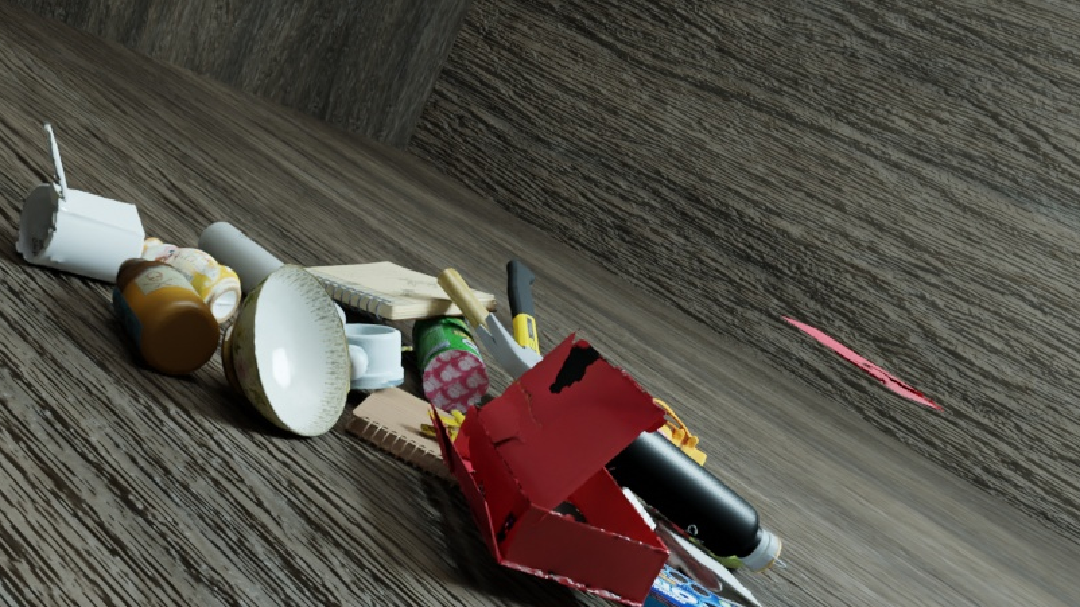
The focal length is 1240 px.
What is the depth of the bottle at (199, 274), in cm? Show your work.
Opposite edges: (145, 239), (233, 315)
Actual span across the view ≈ 11.4 cm
Apparent span = √((233 − 145)² + (315 − 239)²) = 116 px
Depth = focal length × actual span ÷ apparent span = 1240 × 11.4 ÷ 116 = 121.9 cm
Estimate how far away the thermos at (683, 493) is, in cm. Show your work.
Opposite edges: (626, 447), (772, 563)
Actual span across the view ≈ 18.1 cm
Apparent span = √((772 − 626)² + (563 − 447)²) = 186 px
Depth = focal length × actual span ÷ apparent span = 1240 × 18.1 ÷ 186 = 120.7 cm
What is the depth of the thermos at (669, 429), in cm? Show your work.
Opposite edges: (504, 370), (705, 464)
Actual span across the view ≈ 25.4 cm
Apparent span = √((705 − 504)² + (464 − 370)²) = 222 px
Depth = focal length × actual span ÷ apparent span = 1240 × 25.4 ÷ 222 = 141.9 cm
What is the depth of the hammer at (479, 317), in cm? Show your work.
Opposite edges: (440, 271), (607, 460)
Actual span across the view ≈ 27.6 cm
Apparent span = √((607 − 440)² + (460 − 271)²) = 252 px
Depth = focal length × actual span ÷ apparent span = 1240 × 27.6 ÷ 252 = 135.8 cm
